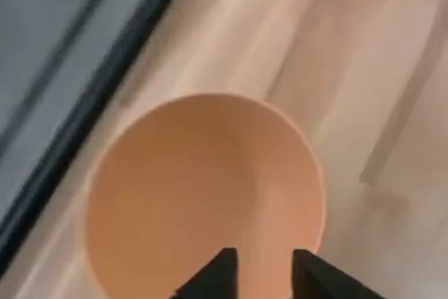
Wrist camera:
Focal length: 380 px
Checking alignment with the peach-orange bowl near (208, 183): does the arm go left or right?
Left
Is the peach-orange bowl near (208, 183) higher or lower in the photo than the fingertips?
Higher
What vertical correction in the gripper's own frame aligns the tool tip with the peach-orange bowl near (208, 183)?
1.3 in down
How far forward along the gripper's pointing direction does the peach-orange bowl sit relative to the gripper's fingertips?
7.2 in
